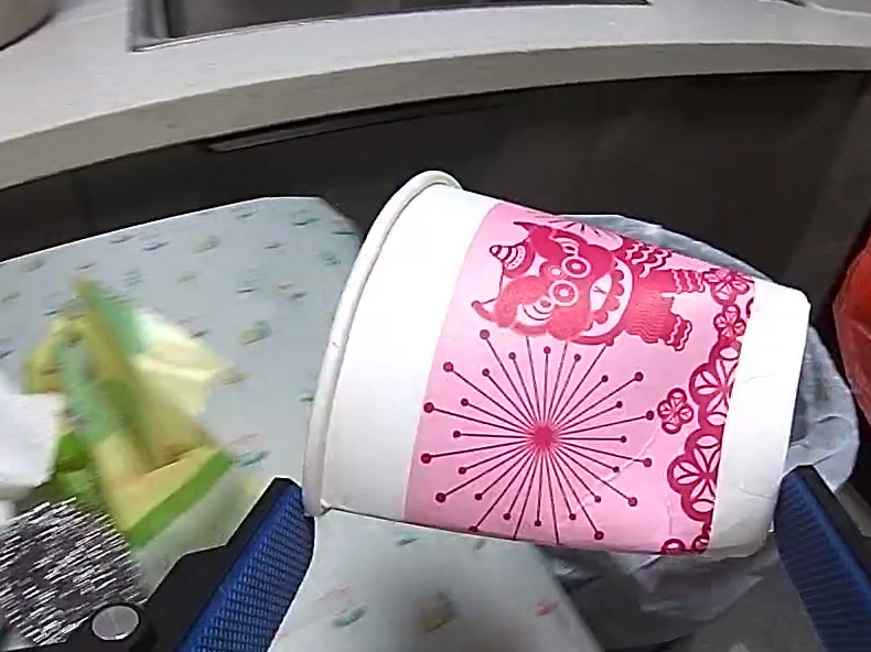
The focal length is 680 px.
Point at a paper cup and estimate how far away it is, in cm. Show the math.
Location: (537, 376)
Edge pixels: (531, 539), (583, 225)
Apparent span = sqrt((583 - 531)^2 + (539 - 225)^2) = 318 px
Real span: about 5.9 cm
Depth = focal length * real span / apparent span = 680 * 5.9 / 318 = 12.6 cm
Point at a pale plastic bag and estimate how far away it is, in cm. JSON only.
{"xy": [635, 599], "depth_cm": 32.8}
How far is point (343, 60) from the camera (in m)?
0.510
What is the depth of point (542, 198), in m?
0.730
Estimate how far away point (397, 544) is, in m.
0.290
